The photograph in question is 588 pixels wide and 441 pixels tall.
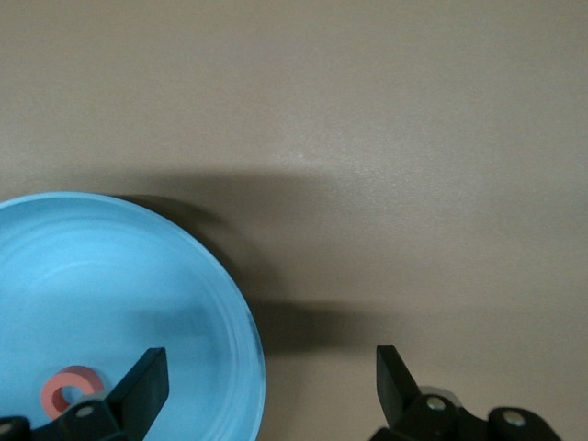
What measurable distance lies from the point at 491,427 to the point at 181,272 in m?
0.159

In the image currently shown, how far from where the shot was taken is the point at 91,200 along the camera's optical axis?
17.7 cm

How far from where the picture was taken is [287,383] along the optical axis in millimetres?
212

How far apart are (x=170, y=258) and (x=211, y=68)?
0.354 feet

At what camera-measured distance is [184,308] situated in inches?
8.00

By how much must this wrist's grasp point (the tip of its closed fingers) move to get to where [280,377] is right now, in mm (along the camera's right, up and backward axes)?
(2, -33, -48)

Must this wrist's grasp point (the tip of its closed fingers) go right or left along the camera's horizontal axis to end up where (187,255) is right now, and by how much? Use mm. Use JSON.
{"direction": "left", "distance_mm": 48}

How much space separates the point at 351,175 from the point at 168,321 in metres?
0.134

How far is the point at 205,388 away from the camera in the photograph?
8.15 inches

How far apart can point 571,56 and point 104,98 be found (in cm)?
25.9

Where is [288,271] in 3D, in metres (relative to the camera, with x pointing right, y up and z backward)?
(-0.004, -0.029, -0.206)

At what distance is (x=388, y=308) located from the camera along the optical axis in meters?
0.208

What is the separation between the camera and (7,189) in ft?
0.658

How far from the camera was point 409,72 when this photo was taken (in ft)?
0.640

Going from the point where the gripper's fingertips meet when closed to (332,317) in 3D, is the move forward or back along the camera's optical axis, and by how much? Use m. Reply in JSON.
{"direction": "forward", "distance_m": 0.045}

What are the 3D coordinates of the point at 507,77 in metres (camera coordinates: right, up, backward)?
(0.117, 0.080, -0.195)

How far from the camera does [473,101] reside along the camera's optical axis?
0.645 ft

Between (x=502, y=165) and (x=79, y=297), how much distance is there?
0.831 ft

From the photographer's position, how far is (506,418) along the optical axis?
0.095 meters

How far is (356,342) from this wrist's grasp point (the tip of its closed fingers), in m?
0.067

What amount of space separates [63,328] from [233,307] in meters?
0.105

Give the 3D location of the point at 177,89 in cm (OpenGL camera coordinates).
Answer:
(-6.5, 7.3, -19.6)
